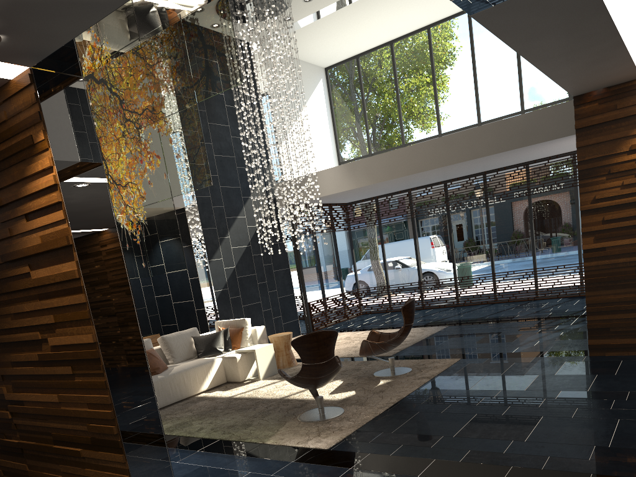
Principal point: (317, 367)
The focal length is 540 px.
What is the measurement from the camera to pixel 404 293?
42.8 ft

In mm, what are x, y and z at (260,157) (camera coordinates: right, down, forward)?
(-1161, -4238, 10822)

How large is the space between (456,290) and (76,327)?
10.3 meters

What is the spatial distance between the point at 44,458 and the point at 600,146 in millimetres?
6005

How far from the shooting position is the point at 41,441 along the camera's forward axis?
383 cm

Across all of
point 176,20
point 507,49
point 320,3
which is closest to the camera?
point 176,20

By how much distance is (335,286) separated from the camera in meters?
13.0

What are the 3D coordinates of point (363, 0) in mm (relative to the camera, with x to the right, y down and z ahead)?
(809, -6582, 9625)

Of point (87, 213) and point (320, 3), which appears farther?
point (320, 3)

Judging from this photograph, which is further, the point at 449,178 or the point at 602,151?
the point at 449,178

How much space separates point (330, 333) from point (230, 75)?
91.1 inches

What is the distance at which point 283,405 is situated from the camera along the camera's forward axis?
20.2ft

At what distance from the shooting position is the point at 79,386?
3.33m

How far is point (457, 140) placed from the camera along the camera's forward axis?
9.22m

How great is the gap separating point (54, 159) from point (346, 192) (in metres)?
8.68

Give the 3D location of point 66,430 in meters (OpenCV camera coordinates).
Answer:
(-1.68, 0.43, 3.58)

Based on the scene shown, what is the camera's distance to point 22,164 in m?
3.09

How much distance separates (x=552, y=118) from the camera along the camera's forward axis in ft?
27.3

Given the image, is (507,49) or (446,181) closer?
(507,49)

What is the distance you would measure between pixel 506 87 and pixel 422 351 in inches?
250

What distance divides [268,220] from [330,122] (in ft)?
16.5

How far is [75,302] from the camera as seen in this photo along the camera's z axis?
310cm

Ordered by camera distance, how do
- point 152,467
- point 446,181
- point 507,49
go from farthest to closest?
point 446,181 > point 507,49 > point 152,467
